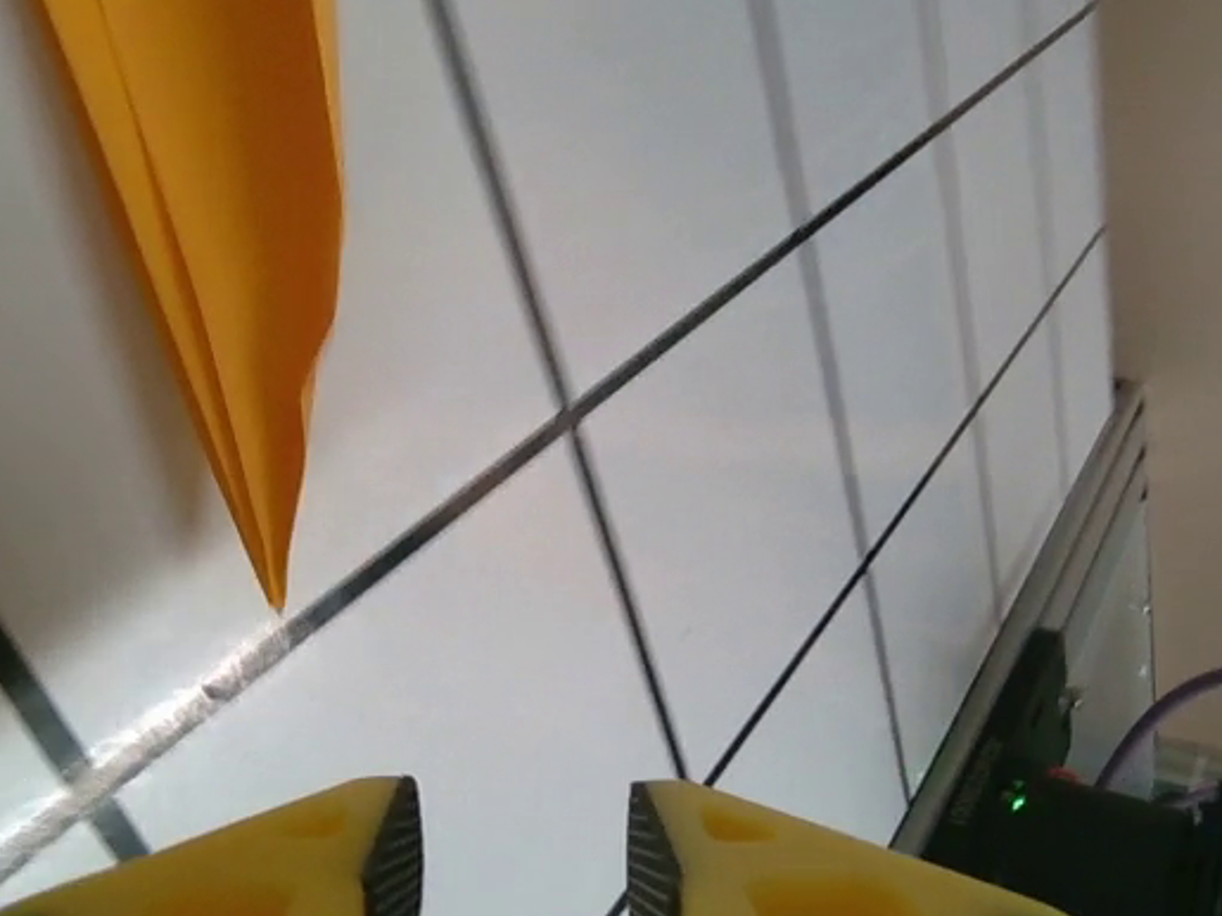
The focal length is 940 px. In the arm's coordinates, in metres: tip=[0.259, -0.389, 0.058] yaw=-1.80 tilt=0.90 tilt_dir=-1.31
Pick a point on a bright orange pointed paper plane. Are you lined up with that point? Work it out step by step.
Bright orange pointed paper plane: at (191, 13)
Going straight down, the gripper lands at: (240, 707)
Error right in the image ≈ -0.006 m
Error up in the image ≈ 0.091 m
Image right, in the arm's axes = (cos(yaw), sin(yaw)) = (cos(-1.80), sin(-1.80)) = (-0.227, -0.974)
Image up, in the arm's axes = (-sin(yaw), cos(yaw)) = (0.974, -0.227)
Move = error right × image right + error up × image up = -0.006 × (-0.227, -0.974) + 0.091 × (0.974, -0.227) = (0.090, -0.015) m
Target = tip + move = (0.259, -0.389) + (0.090, -0.015) = (0.349, -0.404) m
Length of the move = √(0.090² + (-0.015)²) = 0.091 m
Lined up (within 0.02 m)? 0.091 ≥ 0.02, so no
